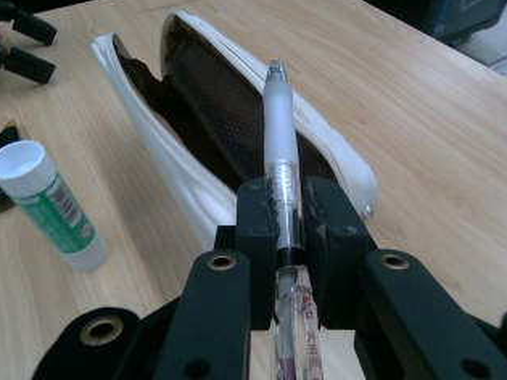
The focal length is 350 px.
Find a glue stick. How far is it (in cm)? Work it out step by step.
Location: (21, 166)
Edge pixels: (33, 221), (68, 190)
Span in the image = √((68 - 33)² + (221 - 190)²) = 47 px
Actual span ≈ 2.4 cm
Distance = focal length · actual span / span in the image = 350 · 2.4 / 47 = 17.9 cm
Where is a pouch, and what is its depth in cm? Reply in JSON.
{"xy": [195, 110], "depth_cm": 24.6}
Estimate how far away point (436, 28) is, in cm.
143.0
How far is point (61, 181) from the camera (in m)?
0.18
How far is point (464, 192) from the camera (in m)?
0.28
